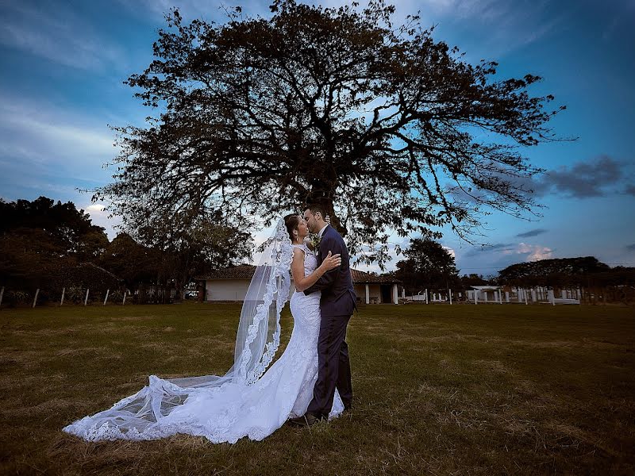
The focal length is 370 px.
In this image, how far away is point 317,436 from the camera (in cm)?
343

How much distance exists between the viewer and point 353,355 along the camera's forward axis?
7.83 metres

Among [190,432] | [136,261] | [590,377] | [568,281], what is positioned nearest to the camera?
[190,432]

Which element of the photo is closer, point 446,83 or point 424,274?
point 446,83

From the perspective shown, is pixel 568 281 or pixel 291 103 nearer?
pixel 291 103

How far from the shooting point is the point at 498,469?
288 cm

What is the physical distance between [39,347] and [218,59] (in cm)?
1157

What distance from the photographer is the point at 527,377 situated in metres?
6.04

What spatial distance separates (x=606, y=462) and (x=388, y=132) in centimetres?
1512

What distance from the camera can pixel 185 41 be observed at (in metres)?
14.7

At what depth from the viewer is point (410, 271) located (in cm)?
5848

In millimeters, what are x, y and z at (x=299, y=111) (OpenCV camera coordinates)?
(-810, -5633, 16215)

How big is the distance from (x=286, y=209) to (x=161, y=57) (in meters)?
8.21

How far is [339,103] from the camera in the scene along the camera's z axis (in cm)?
1656

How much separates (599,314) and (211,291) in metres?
37.9

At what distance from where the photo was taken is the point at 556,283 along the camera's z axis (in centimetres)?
3955

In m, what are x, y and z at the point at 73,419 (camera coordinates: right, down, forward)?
(-2.58, 1.91, 3.75)

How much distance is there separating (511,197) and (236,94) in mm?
11741

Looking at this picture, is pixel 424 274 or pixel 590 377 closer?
pixel 590 377

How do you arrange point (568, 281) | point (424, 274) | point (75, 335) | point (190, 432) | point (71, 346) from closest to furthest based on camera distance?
point (190, 432) < point (71, 346) < point (75, 335) < point (568, 281) < point (424, 274)

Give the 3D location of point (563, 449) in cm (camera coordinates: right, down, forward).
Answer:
(216, 186, 329)

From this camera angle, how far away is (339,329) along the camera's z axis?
4.09 meters

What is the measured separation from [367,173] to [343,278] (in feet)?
43.1
